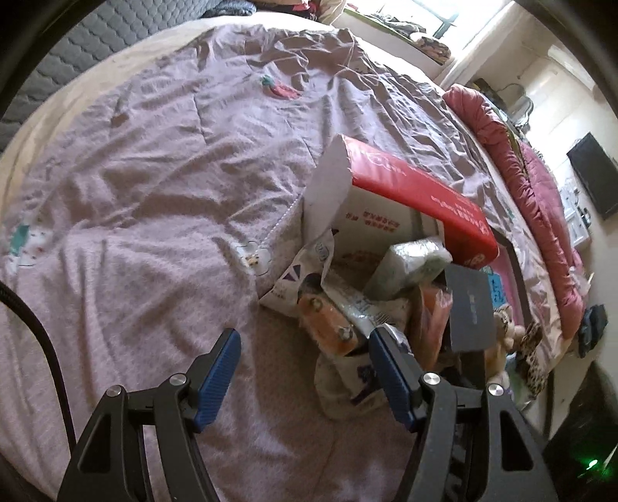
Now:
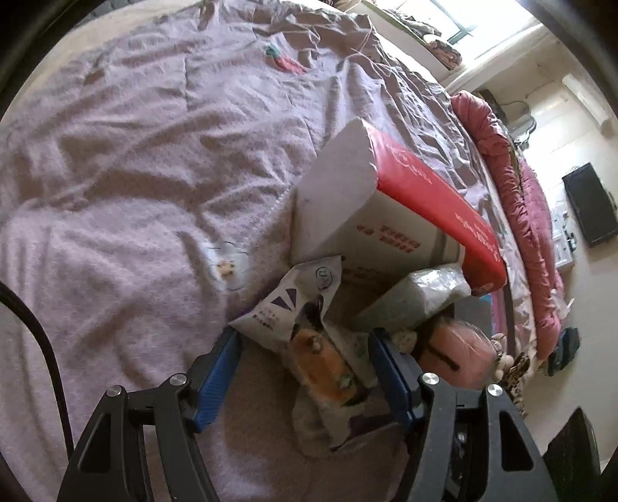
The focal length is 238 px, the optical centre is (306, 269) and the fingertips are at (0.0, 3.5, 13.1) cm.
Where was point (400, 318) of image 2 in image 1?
[389, 283]
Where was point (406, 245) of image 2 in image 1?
[387, 225]
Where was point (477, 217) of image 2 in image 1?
[461, 198]
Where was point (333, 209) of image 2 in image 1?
[328, 206]
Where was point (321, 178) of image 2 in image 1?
[318, 185]
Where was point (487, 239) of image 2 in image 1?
[472, 216]
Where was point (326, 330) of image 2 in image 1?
[325, 292]
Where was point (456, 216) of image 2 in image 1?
[432, 198]
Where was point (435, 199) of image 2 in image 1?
[410, 187]
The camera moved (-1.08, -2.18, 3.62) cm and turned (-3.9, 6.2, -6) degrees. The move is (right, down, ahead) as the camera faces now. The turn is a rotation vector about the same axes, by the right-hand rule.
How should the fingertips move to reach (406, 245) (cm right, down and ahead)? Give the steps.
Same point in image 1: (387, 225)
Lens distortion: small
Without the rotation = (387, 225) rotated by (3.9, -6.2, 6) degrees = (365, 217)
Disparity in x = 365 - 406 = -41 px
Pixels from centre = 365 - 306 = 59 px
Depth = (focal length * move right - pixels from centre * move ahead) / disparity = (238 * (-1.08) - 59 * 3.62) / (-41) = (-257.04 - 213.58) / (-41) = -470.62 / (-41) = 11.5 cm
Right of the camera ~ 5.2 cm
Down from the camera ~ -1.3 cm
Offset = (right, down, depth) - fingertips = (5.2, -1.3, 11.5) - (0.0, 3.5, 13.1) = (5.2, -4.8, -1.6) cm
Is that point where the fingertips would close? no
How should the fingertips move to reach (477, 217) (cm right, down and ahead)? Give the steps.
Same point in image 1: (461, 198)
Lens distortion: too large to triangulate
Depth ~ 15.9 cm
Right of the camera ~ 14.5 cm
Down from the camera ~ -4.5 cm
Offset = (right, down, depth) - fingertips = (14.5, -4.5, 15.9) - (0.0, 3.5, 13.1) = (14.5, -8.0, 2.8) cm
Is that point where the fingertips would close? no
